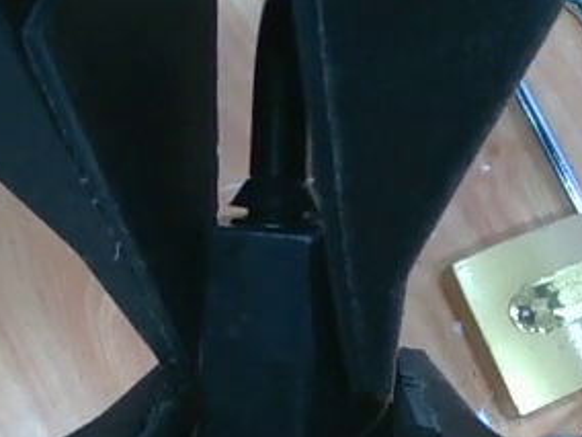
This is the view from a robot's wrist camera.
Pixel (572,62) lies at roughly 11.2 inches from the camera.
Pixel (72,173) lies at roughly 3.8 inches from the camera.
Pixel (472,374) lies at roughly 9.6 inches from the camera.
